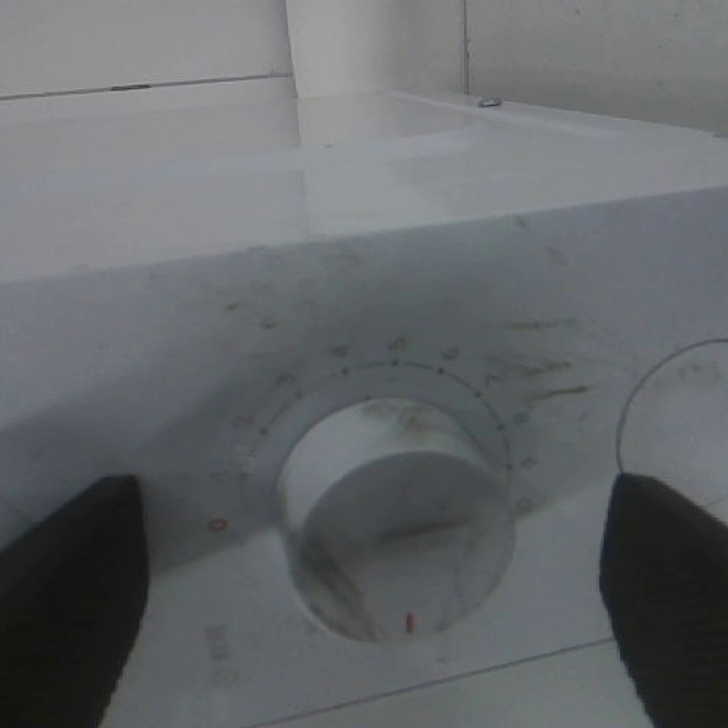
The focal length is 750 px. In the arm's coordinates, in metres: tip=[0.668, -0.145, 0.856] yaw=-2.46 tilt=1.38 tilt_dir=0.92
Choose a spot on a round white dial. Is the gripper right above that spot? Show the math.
Round white dial: at (396, 508)
Where the gripper would land: (370, 530)
Error right in the picture ≈ 0.002 m
Error up in the picture ≈ 0.006 m
Picture right, in the arm's axes = (cos(yaw), sin(yaw)) = (cos(-2.46), sin(-2.46)) = (-0.777, -0.630)
Picture up, in the arm's axes = (-sin(yaw), cos(yaw)) = (0.630, -0.777)
Move = error right × picture right + error up × picture up = 0.002 × (-0.777, -0.630) + 0.006 × (0.630, -0.777) = (0.002, -0.006) m
Goal = tip + move = (0.668, -0.145) + (0.002, -0.006) = (0.670, -0.151) m
Distance to move = √(0.002² + (-0.006)²) = 0.006 m
Lined up (within 0.02 m)? 0.006 < 0.02, so yes
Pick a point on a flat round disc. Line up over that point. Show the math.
Flat round disc: at (702, 419)
Where the gripper would land: (370, 530)
Error right in the picture ≈ -0.014 m (measured in the arm's xy plane; from this camera angle, the point appears right of the landing spot)
Error up in the picture ≈ 0.000 m
Picture right, in the arm's axes = (cos(yaw), sin(yaw)) = (cos(-2.46), sin(-2.46)) = (-0.777, -0.630)
Picture up, in the arm's axes = (-sin(yaw), cos(yaw)) = (0.630, -0.777)
Move = error right × picture right + error up × picture up = -0.014 × (-0.777, -0.630) + 0.000 × (0.630, -0.777) = (0.011, 0.009) m
Goal = tip + move = (0.668, -0.145) + (0.011, 0.009) = (0.679, -0.136) m
Distance to move = √(0.011² + 0.009²) = 0.014 m
Lined up already (within 0.02 m)? 0.014 < 0.02, so yes
